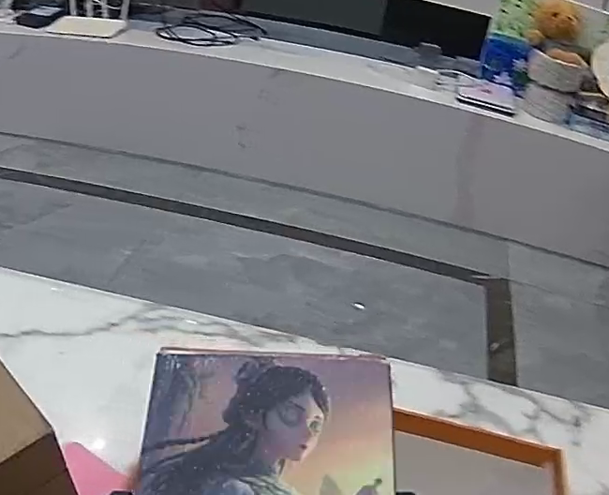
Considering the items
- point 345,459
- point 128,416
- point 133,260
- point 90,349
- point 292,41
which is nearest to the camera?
point 345,459

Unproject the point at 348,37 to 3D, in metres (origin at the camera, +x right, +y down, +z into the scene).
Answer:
(0.118, -0.560, 1.812)

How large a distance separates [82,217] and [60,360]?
102.0cm

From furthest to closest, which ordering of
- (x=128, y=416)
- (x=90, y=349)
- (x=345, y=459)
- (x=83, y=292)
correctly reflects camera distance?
(x=83, y=292) → (x=90, y=349) → (x=128, y=416) → (x=345, y=459)

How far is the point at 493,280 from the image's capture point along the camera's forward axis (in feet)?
4.984

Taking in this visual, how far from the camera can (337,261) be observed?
1487mm

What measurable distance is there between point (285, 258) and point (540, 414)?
94.1 centimetres

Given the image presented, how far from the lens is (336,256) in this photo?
1.497m

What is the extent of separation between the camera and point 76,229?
145.0cm

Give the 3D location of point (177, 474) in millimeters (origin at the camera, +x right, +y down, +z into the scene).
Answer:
(-24, 42, 126)

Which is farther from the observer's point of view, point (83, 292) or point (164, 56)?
point (164, 56)

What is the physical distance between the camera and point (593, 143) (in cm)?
153.7

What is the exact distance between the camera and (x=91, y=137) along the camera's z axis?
1.778 metres

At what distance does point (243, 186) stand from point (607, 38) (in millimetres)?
985

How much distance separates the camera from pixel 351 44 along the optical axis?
1808mm

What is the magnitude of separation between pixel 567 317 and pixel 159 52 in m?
1.114

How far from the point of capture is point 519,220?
1653 mm

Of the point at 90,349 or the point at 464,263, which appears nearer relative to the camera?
the point at 90,349

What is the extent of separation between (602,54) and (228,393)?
1.707 meters

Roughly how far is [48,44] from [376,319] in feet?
3.562

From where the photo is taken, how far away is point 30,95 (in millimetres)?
1751

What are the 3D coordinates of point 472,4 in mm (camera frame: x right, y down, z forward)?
(423, -620, 1669)

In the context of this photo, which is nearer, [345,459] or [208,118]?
[345,459]
